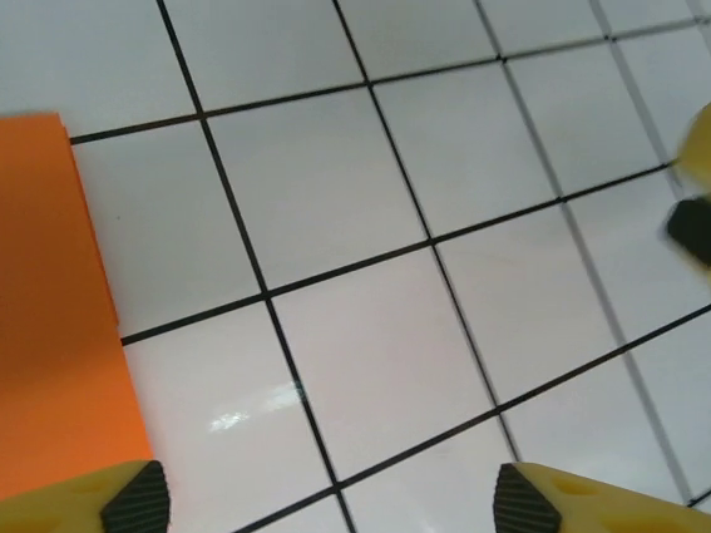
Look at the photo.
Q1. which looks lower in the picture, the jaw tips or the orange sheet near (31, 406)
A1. The jaw tips are lower in the picture.

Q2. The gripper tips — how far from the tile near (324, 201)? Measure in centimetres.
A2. It measures 19.5 centimeters.

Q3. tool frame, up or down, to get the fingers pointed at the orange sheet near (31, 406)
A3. It's down in the gripper's frame.

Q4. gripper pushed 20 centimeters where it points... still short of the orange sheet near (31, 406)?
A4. nope

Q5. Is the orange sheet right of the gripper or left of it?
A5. That's left.

